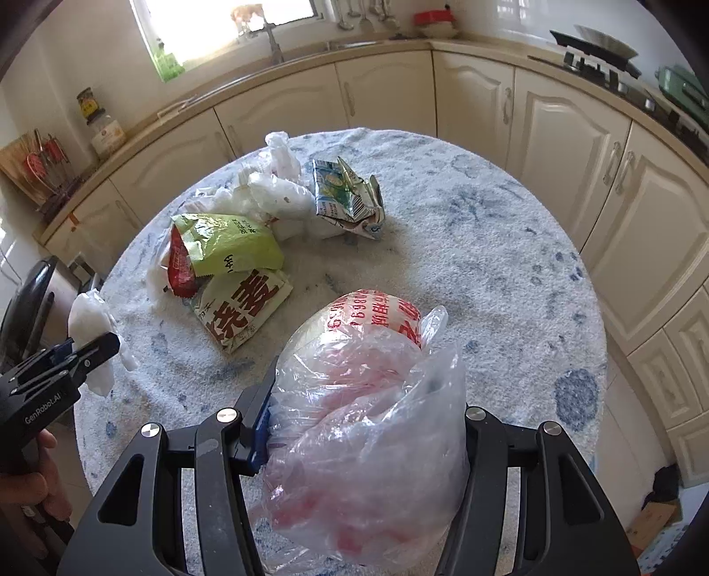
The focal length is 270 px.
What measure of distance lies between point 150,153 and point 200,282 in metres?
0.801

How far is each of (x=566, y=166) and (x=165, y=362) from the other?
1.012 meters

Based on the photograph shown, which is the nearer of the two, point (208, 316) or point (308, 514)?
point (308, 514)

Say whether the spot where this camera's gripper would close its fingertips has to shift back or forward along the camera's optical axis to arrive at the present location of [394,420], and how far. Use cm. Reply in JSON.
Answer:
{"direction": "back", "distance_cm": 5.8}

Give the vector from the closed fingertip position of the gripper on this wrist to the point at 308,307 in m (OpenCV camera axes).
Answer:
(-0.029, -0.025, 0.062)

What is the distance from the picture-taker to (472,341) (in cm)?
15.4

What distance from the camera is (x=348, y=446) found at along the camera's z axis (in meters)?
0.068

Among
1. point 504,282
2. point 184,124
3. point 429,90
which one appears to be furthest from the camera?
point 429,90

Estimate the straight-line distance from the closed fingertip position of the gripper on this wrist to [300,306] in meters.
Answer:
0.078

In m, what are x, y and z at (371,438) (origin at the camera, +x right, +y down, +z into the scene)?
(0.006, 0.041, 0.068)

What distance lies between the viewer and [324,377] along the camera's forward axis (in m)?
0.088

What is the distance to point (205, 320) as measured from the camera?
190mm

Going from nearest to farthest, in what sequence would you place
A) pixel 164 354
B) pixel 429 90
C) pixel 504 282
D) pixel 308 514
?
pixel 308 514, pixel 504 282, pixel 164 354, pixel 429 90

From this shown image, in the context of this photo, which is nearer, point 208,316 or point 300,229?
point 208,316

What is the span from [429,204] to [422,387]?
0.192 meters

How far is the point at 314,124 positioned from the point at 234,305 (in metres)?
0.879

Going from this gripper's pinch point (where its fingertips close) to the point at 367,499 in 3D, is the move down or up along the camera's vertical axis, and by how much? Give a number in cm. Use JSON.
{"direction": "down", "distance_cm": 2.1}

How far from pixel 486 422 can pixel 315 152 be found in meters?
0.359

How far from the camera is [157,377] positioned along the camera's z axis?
182 millimetres

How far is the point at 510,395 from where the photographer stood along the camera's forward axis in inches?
5.08

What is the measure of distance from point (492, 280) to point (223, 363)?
201mm

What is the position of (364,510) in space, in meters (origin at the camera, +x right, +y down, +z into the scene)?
(0.004, 0.061, 0.058)

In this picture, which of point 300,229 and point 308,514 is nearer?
point 308,514

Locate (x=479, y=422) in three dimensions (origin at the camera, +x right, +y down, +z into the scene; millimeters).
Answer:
(43, 43, 75)

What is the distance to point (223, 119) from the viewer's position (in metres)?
0.684

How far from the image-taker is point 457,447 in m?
0.069

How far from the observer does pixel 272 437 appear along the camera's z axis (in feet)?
0.259
